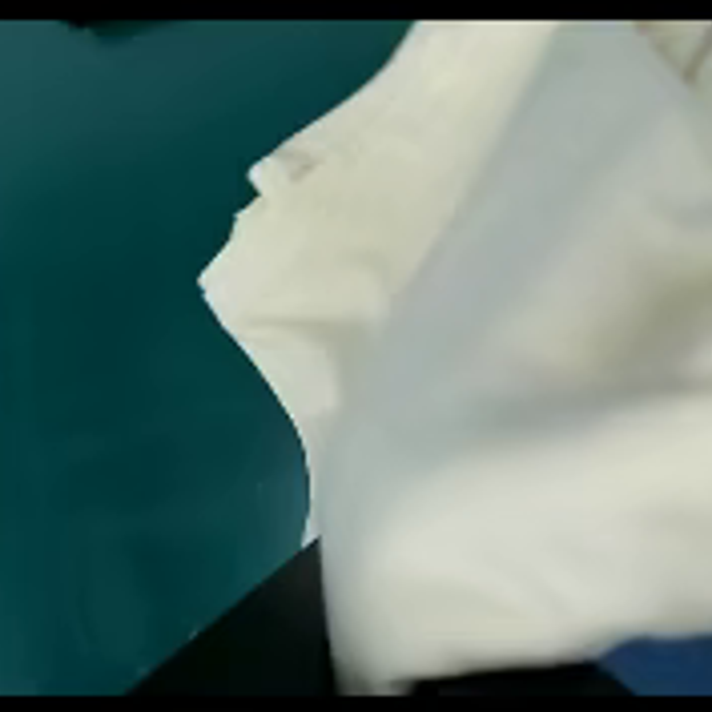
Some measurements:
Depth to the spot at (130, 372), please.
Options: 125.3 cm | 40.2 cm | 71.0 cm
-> 40.2 cm
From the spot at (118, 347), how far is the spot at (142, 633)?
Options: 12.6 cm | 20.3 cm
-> 12.6 cm
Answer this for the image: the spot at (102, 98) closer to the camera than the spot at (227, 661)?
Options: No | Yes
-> No
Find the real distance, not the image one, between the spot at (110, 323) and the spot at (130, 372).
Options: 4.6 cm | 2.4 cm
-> 2.4 cm
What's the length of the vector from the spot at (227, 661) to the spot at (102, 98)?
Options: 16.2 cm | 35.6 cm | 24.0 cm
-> 35.6 cm
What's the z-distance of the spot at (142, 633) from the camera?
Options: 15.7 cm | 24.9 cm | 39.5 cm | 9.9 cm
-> 39.5 cm
